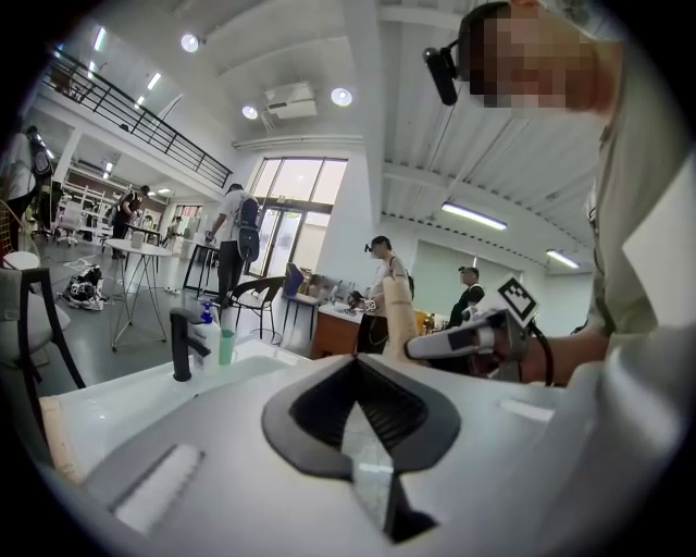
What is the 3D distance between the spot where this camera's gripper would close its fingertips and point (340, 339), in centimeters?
150.6

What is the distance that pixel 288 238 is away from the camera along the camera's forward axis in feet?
15.248

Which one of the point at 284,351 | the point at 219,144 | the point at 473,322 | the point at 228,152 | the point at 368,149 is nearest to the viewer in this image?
the point at 473,322

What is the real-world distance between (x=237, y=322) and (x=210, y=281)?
1662 millimetres

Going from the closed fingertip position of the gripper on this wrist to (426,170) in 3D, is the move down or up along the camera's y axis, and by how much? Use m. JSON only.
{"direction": "up", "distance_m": 1.589}

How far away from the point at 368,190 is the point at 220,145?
17.634 ft

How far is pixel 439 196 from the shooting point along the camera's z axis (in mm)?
2541

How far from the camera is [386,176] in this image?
88.04 inches

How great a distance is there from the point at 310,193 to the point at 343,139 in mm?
1897

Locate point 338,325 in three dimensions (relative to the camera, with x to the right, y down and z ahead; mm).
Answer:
(-110, 473, 1487)

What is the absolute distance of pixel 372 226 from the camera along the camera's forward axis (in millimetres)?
4131

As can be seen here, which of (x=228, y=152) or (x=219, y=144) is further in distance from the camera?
(x=228, y=152)

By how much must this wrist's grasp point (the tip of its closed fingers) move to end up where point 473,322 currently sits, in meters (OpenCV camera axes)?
(0.139, 0.003, 0.055)

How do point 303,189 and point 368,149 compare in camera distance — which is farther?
point 303,189

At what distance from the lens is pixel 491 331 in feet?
0.487

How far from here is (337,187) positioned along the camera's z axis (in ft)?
14.927

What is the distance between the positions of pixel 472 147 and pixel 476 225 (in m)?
2.349

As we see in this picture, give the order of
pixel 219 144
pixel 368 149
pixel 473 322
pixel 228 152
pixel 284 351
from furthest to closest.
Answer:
1. pixel 228 152
2. pixel 219 144
3. pixel 368 149
4. pixel 284 351
5. pixel 473 322

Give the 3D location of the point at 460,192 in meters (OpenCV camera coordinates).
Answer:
(1.663, -1.261, 2.055)

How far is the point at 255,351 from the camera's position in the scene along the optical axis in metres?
0.506

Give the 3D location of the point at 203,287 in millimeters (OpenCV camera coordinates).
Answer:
(-2309, 199, 2074)

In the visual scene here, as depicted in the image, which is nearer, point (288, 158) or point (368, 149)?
point (368, 149)

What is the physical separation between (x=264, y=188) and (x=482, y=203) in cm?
609.7

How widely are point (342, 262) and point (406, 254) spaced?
163.6 centimetres

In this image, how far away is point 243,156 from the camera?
481.0cm

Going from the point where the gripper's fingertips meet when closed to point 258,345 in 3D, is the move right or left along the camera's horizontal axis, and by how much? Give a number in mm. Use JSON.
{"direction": "left", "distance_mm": 362}

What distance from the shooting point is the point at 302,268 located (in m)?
4.483
